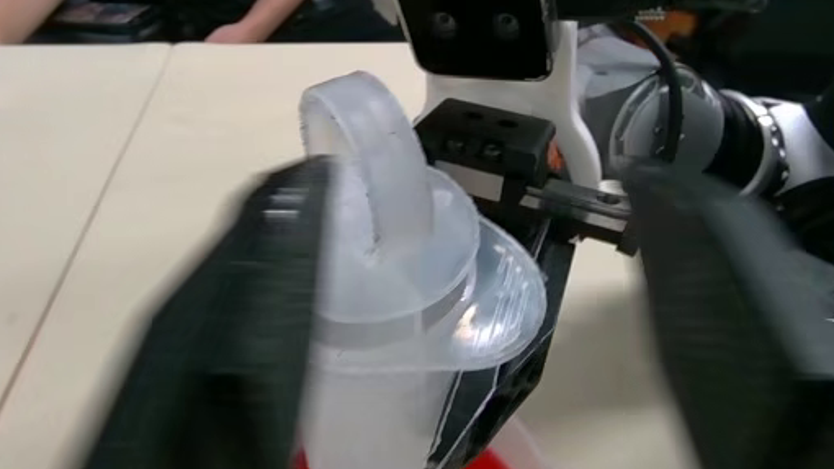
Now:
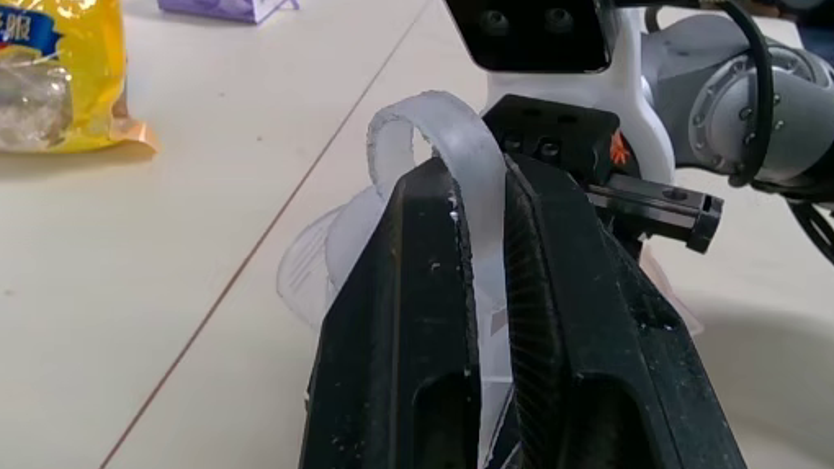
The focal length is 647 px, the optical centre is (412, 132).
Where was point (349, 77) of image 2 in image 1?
[69, 194]
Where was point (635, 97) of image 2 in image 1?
moved
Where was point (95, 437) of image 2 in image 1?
out of view
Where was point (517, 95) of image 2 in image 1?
moved
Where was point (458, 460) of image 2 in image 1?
on the gripper
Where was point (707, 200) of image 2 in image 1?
moved
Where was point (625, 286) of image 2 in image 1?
on the gripper
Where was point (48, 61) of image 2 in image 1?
out of view
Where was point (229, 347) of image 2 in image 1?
out of view
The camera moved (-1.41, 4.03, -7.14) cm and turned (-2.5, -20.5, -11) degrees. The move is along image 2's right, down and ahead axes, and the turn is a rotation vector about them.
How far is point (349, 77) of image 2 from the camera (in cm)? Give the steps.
Same point in image 1: (69, 194)
Lens distortion: small
With the camera's turn undone = (69, 194) rotated by (2.5, 20.5, 11) degrees = (325, 122)
Disparity in y = 122 - 77 = 45 px
Pixels from centre = 122 - 132 = -10 px
Depth = (focal length * move down - pixels from centre * move ahead) / disparity = (647 * 4.03 - (-10) * (-7.14)) / 45 = (2607.41 - 71.4) / 45 = 2536.01 / 45 = 56.4 cm
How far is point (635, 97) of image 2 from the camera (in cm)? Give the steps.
Same point in image 1: it moved, so can't triangulate
Depth: about 18.4 cm
